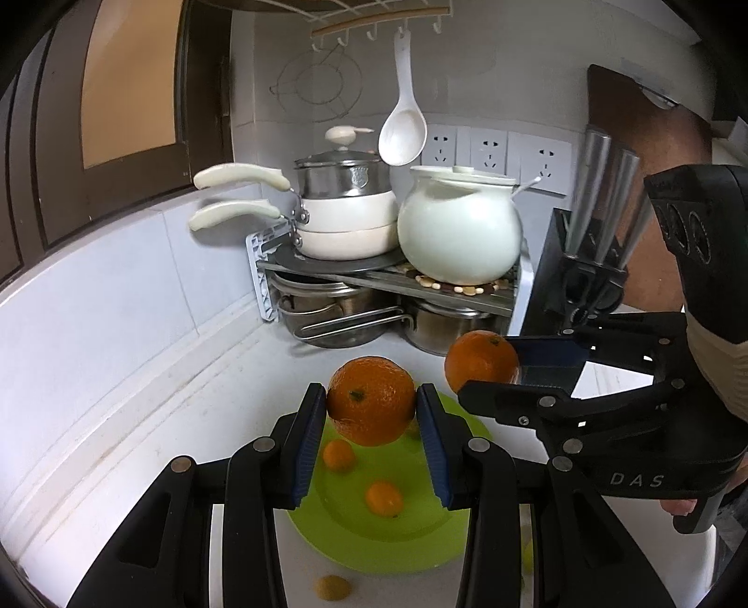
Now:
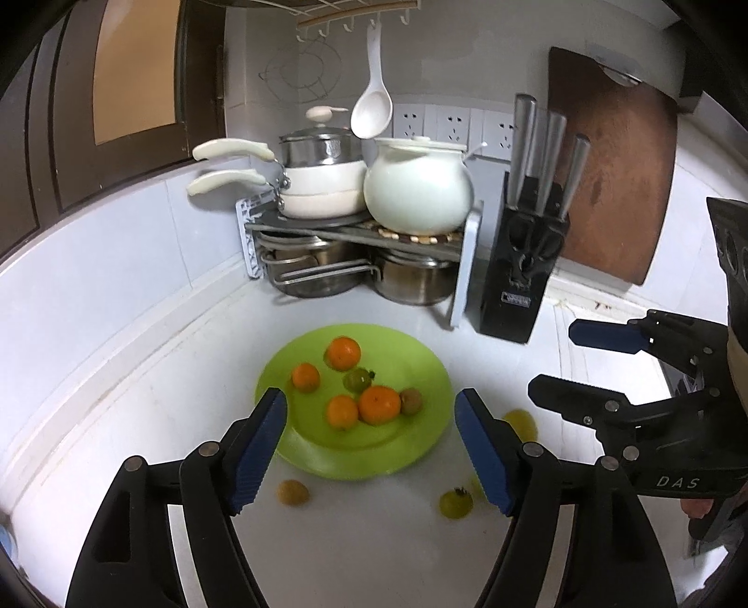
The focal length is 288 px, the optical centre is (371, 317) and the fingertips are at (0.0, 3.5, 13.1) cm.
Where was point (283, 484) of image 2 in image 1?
[322, 581]
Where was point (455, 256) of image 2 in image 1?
[503, 309]
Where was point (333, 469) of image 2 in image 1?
[375, 562]
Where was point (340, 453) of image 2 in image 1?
[383, 544]
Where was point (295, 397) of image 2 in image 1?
[328, 478]
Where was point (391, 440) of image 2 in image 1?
[438, 526]
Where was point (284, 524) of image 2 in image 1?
out of view
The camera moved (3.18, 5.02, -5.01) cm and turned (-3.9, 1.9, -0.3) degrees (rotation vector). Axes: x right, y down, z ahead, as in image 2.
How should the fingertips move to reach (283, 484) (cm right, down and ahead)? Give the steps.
In image 1: (322, 581)
Lens distortion: too large to triangulate
Depth by eye ≈ 21.3 cm
Right of the camera ≈ -7.6 cm
Down from the camera ≈ 14.6 cm
From the fingertips = (right, down, depth) − fingertips = (-7.6, 14.6, 21.3) − (0.0, 3.5, 13.1) = (-7.6, 11.1, 8.2) cm
Between the fingers? no
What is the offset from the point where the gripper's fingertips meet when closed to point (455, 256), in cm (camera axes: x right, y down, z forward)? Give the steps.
In image 1: (503, 309)
Lens distortion: too large to triangulate
Depth by eye ≈ 34.5 cm
Right of the camera ≈ 10.6 cm
Down from the camera ≈ -7.7 cm
From the fingertips = (right, down, depth) − fingertips = (10.6, -7.7, 34.5) − (0.0, 3.5, 13.1) = (10.6, -11.2, 21.4) cm
Between the fingers? no
